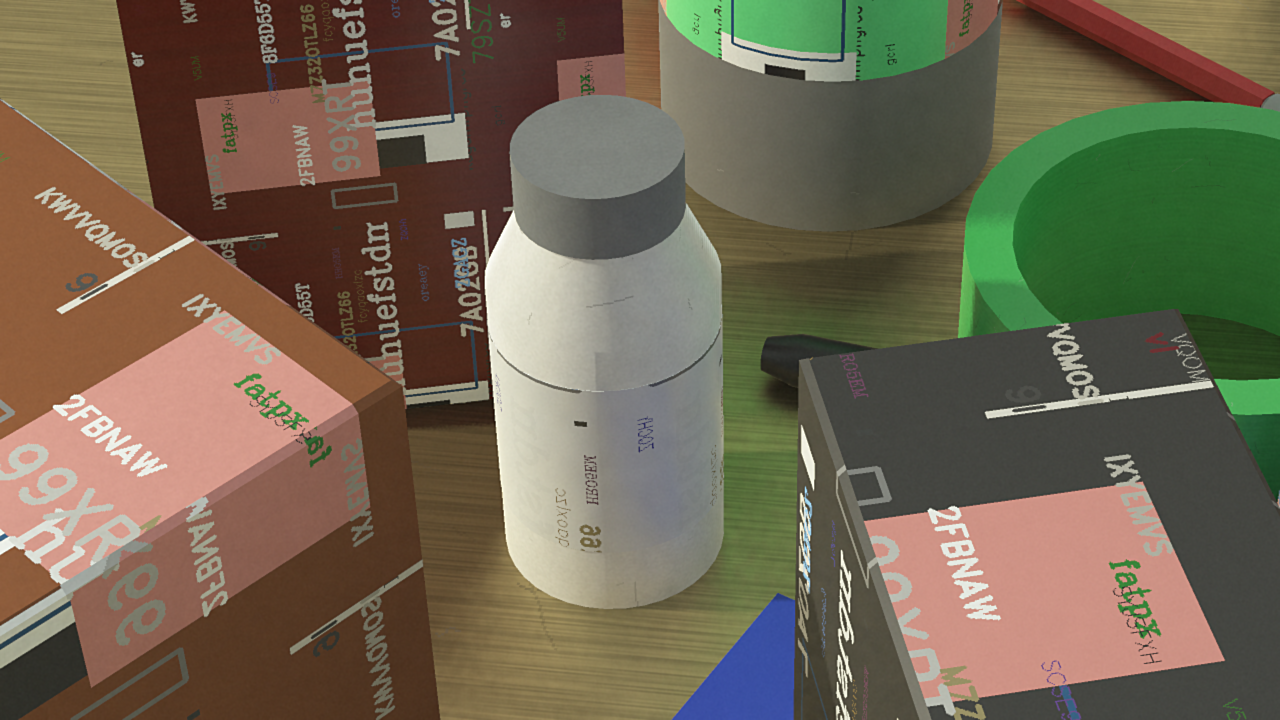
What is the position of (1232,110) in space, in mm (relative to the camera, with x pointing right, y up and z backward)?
(119, 50, -535)

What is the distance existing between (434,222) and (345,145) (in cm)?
2.5

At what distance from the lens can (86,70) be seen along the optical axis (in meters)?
0.64

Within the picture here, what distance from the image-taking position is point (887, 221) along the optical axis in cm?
58.7

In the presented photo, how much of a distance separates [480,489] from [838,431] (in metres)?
0.27

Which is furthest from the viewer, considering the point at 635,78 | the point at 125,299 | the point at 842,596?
the point at 635,78

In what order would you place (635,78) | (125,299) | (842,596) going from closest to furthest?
(842,596)
(125,299)
(635,78)

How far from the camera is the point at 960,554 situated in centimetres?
24.6

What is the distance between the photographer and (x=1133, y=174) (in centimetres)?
53.7

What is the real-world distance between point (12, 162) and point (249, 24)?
0.18 metres

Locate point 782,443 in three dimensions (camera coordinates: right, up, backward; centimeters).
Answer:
(2.9, -1.7, -53.6)

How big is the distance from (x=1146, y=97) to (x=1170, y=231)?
81 mm

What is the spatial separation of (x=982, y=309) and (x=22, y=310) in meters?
0.25

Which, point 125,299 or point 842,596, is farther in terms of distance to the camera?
point 125,299

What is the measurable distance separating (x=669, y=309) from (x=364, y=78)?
0.08 meters

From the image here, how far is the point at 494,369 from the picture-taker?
483mm

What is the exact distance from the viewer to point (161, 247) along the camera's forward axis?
0.29m

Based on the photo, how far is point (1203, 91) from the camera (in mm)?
617

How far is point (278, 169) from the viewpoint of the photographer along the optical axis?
1.647ft

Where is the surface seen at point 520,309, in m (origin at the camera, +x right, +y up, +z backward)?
(-0.021, 0.009, -0.464)

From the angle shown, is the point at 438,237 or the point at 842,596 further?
the point at 438,237

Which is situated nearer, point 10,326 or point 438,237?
point 10,326

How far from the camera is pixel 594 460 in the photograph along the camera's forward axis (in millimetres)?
477
